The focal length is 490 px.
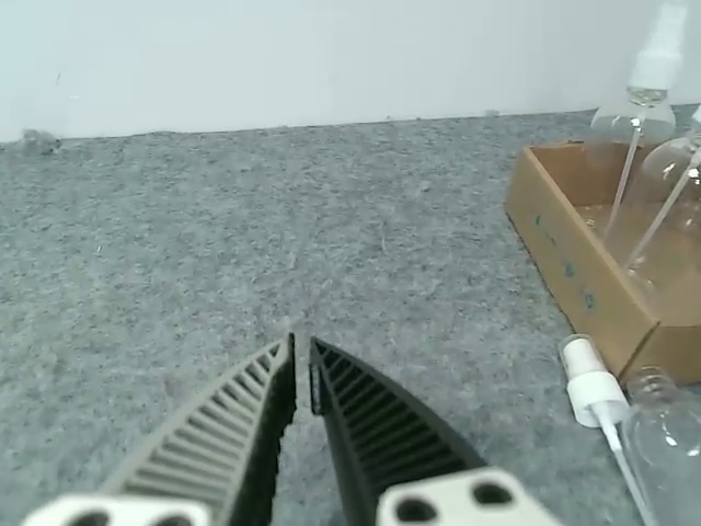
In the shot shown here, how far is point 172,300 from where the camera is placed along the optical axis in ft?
0.967

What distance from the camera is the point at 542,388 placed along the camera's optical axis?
251 mm

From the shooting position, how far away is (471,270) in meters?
0.314

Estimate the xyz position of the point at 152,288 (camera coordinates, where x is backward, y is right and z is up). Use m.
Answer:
(-0.302, -0.119, -0.014)

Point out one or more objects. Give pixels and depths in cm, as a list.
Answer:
- box (570,264): 27.4 cm

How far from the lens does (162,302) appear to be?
0.293 metres

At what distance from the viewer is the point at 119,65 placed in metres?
0.406

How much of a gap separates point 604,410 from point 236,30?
14.68 inches

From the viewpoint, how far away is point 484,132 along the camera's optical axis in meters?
0.452

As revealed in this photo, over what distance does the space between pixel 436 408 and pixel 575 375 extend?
0.069m

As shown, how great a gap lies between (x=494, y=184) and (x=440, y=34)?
0.143 metres

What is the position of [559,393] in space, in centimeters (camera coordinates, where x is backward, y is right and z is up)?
(-24.8, 10.5, -6.4)

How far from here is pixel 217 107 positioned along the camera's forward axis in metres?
0.439

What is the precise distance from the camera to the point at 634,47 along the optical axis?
0.453 m

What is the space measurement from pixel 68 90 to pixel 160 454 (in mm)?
422

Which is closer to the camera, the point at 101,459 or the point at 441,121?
the point at 101,459

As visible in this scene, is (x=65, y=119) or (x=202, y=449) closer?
(x=202, y=449)
